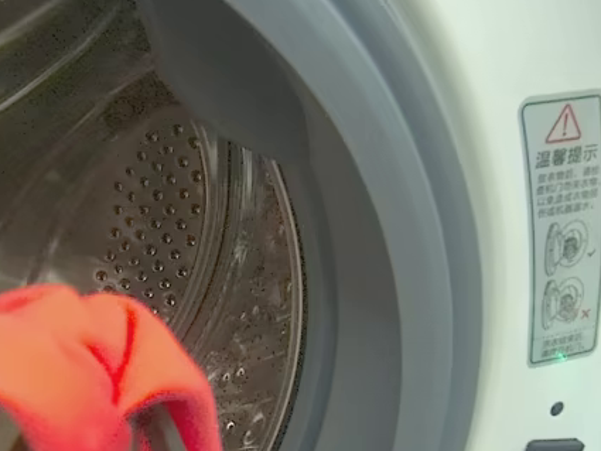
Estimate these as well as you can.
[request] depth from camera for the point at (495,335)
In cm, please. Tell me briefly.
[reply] About 22.7 centimeters.
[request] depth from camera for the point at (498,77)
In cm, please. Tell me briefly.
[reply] About 19.7 centimeters.
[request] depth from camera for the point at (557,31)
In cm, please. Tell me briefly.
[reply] About 20.0 centimeters.
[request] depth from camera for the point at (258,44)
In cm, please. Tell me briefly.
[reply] About 17.1 centimeters.
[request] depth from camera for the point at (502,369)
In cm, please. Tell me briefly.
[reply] About 23.2 centimeters.
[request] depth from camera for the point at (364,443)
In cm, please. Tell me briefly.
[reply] About 23.0 centimeters.
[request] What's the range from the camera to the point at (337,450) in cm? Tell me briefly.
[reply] Estimated at 24.0 centimeters.
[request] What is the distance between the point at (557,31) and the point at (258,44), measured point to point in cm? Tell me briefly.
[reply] The distance is about 7.8 centimeters.
